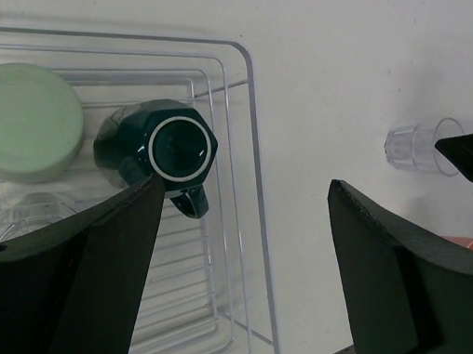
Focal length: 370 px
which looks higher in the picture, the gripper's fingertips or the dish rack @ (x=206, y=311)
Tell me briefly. The gripper's fingertips are higher in the picture.
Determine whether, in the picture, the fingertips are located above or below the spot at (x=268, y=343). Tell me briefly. The fingertips appear above the spot at (x=268, y=343) in the picture.
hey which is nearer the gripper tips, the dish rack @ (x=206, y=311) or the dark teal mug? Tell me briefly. closer: the dark teal mug
